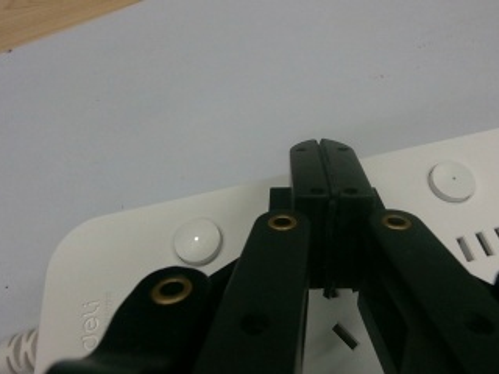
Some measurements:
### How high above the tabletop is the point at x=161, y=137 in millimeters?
Its height is 0 mm.

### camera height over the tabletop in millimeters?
The camera is at 129 mm.

